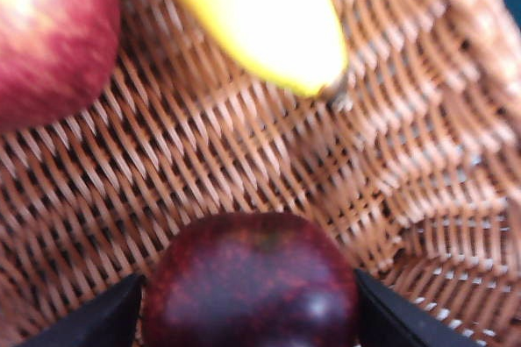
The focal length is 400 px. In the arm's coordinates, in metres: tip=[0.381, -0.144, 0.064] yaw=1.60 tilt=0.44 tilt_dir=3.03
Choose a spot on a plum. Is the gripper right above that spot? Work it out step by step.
Plum: at (249, 309)
Where the gripper would land: (250, 282)
Offset right in the picture: about -0.003 m
Offset up in the picture: about 0.000 m
Picture right, in the arm's axes = (cos(yaw), sin(yaw)) = (cos(1.60), sin(1.60)) = (-0.029, 1.000)
Picture up, in the arm's axes = (-sin(yaw), cos(yaw)) = (-1.000, -0.029)
Move = offset right * picture right + offset up * picture up = -0.003 * (-0.029, 1.000) + 0.000 * (-1.000, -0.029) = (0.000, -0.003) m
Target = tip + move = (0.381, -0.144) + (0.000, -0.003) = (0.381, -0.147) m
Length of the move = sqrt(0.000^2 + (-0.003)^2) = 0.003 m
Lined up (within 0.02 m)? 0.003 < 0.02, so yes
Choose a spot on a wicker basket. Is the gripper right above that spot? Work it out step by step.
Wicker basket: at (224, 160)
Where the gripper would land: (250, 282)
Offset right in the picture: about -0.008 m
Offset up in the picture: about 0.042 m
Picture right, in the arm's axes = (cos(yaw), sin(yaw)) = (cos(1.60), sin(1.60)) = (-0.029, 1.000)
Picture up, in the arm's axes = (-sin(yaw), cos(yaw)) = (-1.000, -0.029)
Move = offset right * picture right + offset up * picture up = -0.008 * (-0.029, 1.000) + 0.042 * (-1.000, -0.029) = (-0.042, -0.009) m
Target = tip + move = (0.381, -0.144) + (-0.042, -0.009) = (0.339, -0.153) m
Length of the move = sqrt((-0.042)^2 + (-0.009)^2) = 0.043 m
Lined up (within 0.02 m)? 0.043 >= 0.02, so no
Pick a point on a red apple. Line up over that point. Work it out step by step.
Red apple: at (31, 47)
Where the gripper would land: (250, 282)
Offset right in the picture: about -0.050 m
Offset up in the picture: about 0.057 m
Picture right, in the arm's axes = (cos(yaw), sin(yaw)) = (cos(1.60), sin(1.60)) = (-0.029, 1.000)
Picture up, in the arm's axes = (-sin(yaw), cos(yaw)) = (-1.000, -0.029)
Move = offset right * picture right + offset up * picture up = -0.050 * (-0.029, 1.000) + 0.057 * (-1.000, -0.029) = (-0.056, -0.052) m
Target = tip + move = (0.381, -0.144) + (-0.056, -0.052) = (0.325, -0.196) m
Length of the move = sqrt((-0.056)^2 + (-0.052)^2) = 0.076 m
Already lined up (within 0.02 m)? 0.076 >= 0.02, so no
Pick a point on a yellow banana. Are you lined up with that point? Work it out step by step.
Yellow banana: at (267, 24)
Where the gripper would land: (250, 282)
Offset right in the picture: about 0.004 m
Offset up in the picture: about 0.075 m
Picture right, in the arm's axes = (cos(yaw), sin(yaw)) = (cos(1.60), sin(1.60)) = (-0.029, 1.000)
Picture up, in the arm's axes = (-sin(yaw), cos(yaw)) = (-1.000, -0.029)
Move = offset right * picture right + offset up * picture up = 0.004 * (-0.029, 1.000) + 0.075 * (-1.000, -0.029) = (-0.075, 0.002) m
Target = tip + move = (0.381, -0.144) + (-0.075, 0.002) = (0.306, -0.142) m
Length of the move = sqrt((-0.075)^2 + 0.002^2) = 0.075 m
Lined up (within 0.02 m)? 0.075 >= 0.02, so no
